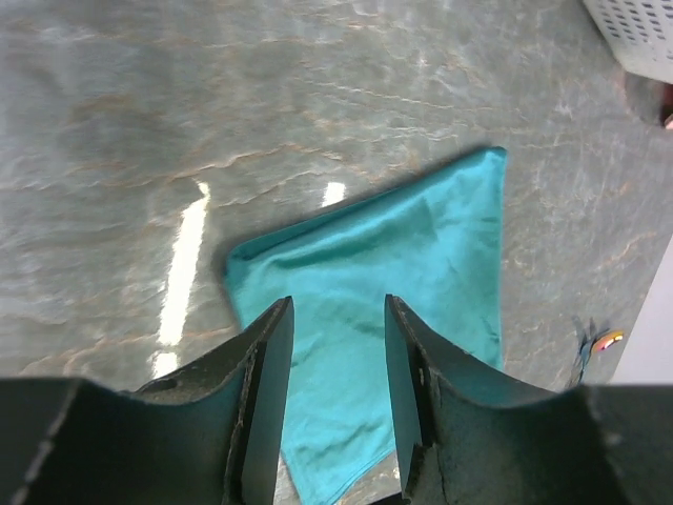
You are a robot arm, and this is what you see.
Depth reading at the spot at pixel (464, 116)? Reply in plain English. The depth is 30.3 cm.
Nearer to camera: the spot at pixel (531, 350), or the spot at pixel (178, 269)? Reply in plain English. The closer one is the spot at pixel (178, 269).
Which sits further from the lens, the spot at pixel (465, 43) or the spot at pixel (284, 93)? Reply in plain English. The spot at pixel (465, 43) is the more distant one.
Which is further off, the spot at pixel (303, 303) or the spot at pixel (239, 266)? Reply in plain English. My answer is the spot at pixel (303, 303).
